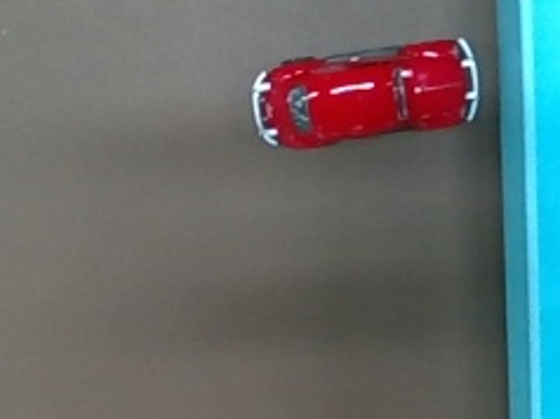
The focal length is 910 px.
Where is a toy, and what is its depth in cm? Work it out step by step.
Pixel: (368, 92)
Endpoints: (255, 111), (477, 78)
Span in the image = √((477 - 255)² + (111 - 78)²) = 224 px
Actual span ≈ 11.6 cm
Distance = focal length · actual span / span in the image = 910 · 11.6 / 224 = 47.1 cm
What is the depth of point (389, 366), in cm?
52.8
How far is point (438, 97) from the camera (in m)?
0.462
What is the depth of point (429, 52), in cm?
46.5
